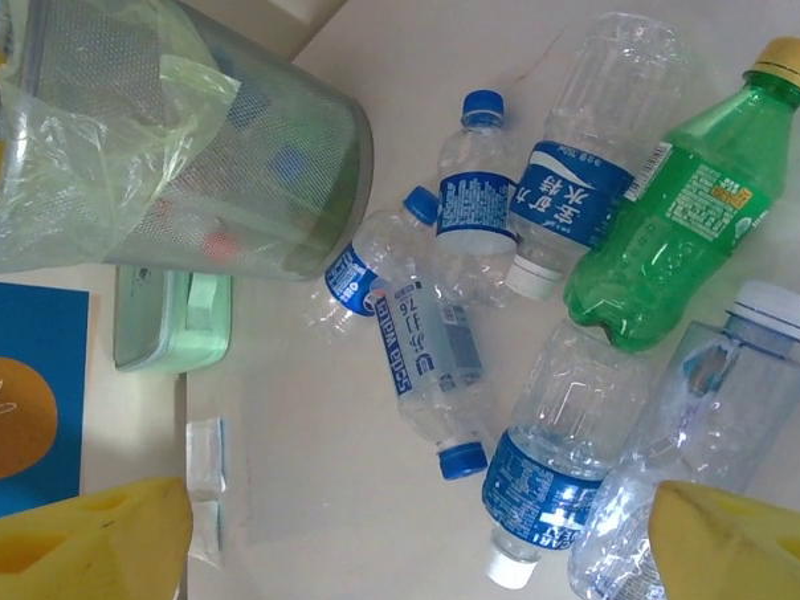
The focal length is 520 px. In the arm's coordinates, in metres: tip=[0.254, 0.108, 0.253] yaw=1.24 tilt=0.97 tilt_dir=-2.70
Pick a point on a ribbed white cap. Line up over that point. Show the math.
Ribbed white cap: pixel (784, 311)
Going straight down, the gripper lands at: (743, 443)
Error right in the image: about 0.024 m
Error up in the image: about 0.058 m
Image right, in the arm's axes = (cos(yaw), sin(yaw)) = (cos(1.24), sin(1.24)) = (0.325, 0.946)
Image up, in the arm's axes = (-sin(yaw), cos(yaw)) = (-0.946, 0.325)
Move = error right * image right + error up * image up = 0.024 * (0.325, 0.946) + 0.058 * (-0.946, 0.325) = (-0.047, 0.042) m
New position = tip + move = (0.254, 0.108) + (-0.047, 0.042) = (0.207, 0.150) m
Distance to move = sqrt((-0.047)^2 + 0.042^2) = 0.063 m
Already lined up (within 0.02 m)? 0.063 >= 0.02, so no
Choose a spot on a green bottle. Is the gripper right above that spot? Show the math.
Green bottle: pixel (711, 179)
Going straight down, the gripper lands at: (743, 443)
Error right in the image: about 0.005 m, after correcting for the viewing angle (in raw pixels, the point is left of the landing spot)
Error up in the image: about 0.119 m
Image right, in the arm's axes = (cos(yaw), sin(yaw)) = (cos(1.24), sin(1.24)) = (0.325, 0.946)
Image up, in the arm's axes = (-sin(yaw), cos(yaw)) = (-0.946, 0.325)
Move = error right * image right + error up * image up = 0.005 * (0.325, 0.946) + 0.119 * (-0.946, 0.325) = (-0.111, 0.043) m
New position = tip + move = (0.254, 0.108) + (-0.111, 0.043) = (0.143, 0.151) m
Distance to move = sqrt((-0.111)^2 + 0.043^2) = 0.119 m
Lined up (within 0.02 m)? 0.119 >= 0.02, so no
